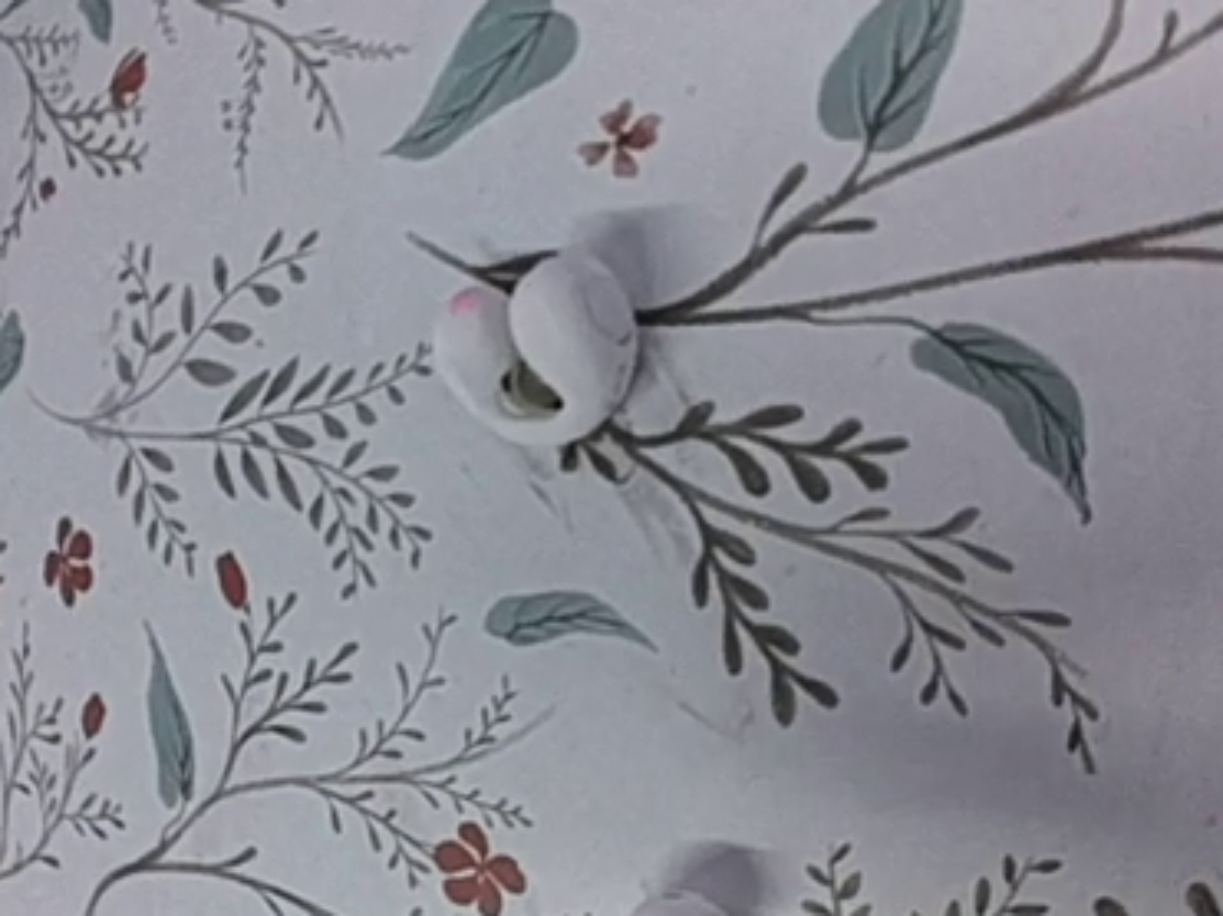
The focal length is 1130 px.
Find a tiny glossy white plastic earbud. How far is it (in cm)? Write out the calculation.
Pixel: (538, 360)
Endpoints: (514, 286), (575, 439)
Apparent size = sqrt((575 - 514)^2 + (439 - 286)^2) = 165 px
Actual size ≈ 2.0 cm
Depth = focal length * actual size / apparent size = 1130 * 2.0 / 165 = 13.7 cm
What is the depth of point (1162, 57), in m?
0.115
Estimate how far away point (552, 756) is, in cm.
14.5
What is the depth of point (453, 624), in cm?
15.2
